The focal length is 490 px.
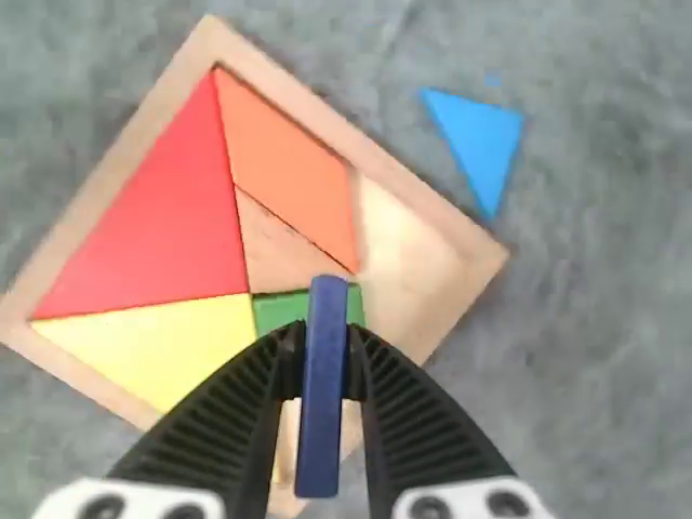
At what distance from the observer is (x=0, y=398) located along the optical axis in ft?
0.547

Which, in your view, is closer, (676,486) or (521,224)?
(521,224)

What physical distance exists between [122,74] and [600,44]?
6.30 inches

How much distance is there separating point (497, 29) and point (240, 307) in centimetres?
12.6

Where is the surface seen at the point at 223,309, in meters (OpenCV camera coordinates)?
(-0.044, 0.017, 0.161)

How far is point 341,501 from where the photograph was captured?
18.2 cm

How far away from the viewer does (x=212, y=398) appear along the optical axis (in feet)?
0.315

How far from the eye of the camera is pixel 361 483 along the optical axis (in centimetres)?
18.3

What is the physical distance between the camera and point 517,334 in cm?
17.9

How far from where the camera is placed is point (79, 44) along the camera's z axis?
0.157 metres

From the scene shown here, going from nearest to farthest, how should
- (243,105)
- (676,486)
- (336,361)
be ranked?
(336,361) → (243,105) → (676,486)

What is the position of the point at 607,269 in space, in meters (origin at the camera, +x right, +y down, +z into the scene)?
(0.091, 0.004, 0.177)

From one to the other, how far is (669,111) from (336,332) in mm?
144

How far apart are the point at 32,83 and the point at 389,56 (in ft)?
0.381

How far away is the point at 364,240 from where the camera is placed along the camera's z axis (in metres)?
0.167

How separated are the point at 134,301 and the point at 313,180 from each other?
0.070m

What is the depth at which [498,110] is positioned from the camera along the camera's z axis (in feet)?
0.518

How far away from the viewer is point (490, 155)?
6.27 inches

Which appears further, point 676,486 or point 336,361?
point 676,486

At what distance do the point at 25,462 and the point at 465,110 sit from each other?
0.193 meters

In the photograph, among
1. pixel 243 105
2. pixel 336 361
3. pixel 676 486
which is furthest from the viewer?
pixel 676 486

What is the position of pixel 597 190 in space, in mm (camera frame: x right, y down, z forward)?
(85, -24, 173)

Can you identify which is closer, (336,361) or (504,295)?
(336,361)
